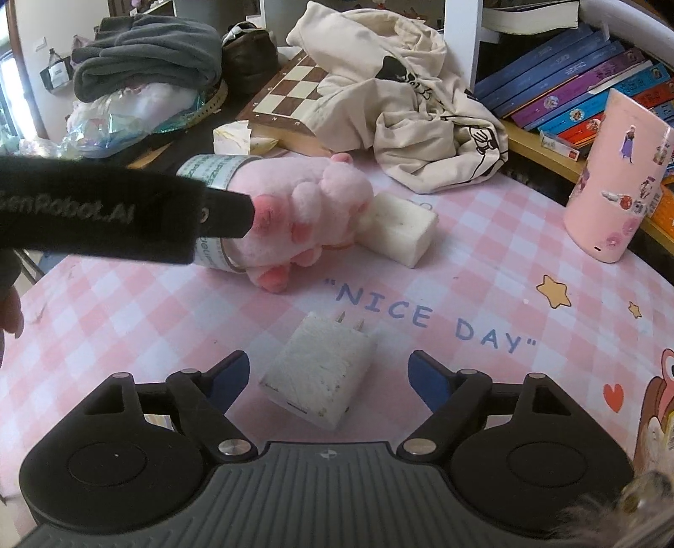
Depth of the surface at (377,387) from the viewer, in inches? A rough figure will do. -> ~7 inches.
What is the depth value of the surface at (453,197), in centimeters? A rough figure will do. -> ~29 centimeters.
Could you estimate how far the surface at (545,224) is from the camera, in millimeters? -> ~264 millimeters.
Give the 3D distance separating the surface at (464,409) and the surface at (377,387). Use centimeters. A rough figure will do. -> ~11 centimeters.
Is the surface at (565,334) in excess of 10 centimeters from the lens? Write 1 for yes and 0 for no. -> 1
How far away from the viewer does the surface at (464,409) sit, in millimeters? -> ~69 millimeters.
